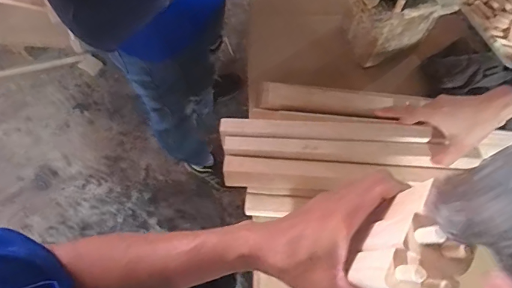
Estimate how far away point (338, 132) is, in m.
0.60
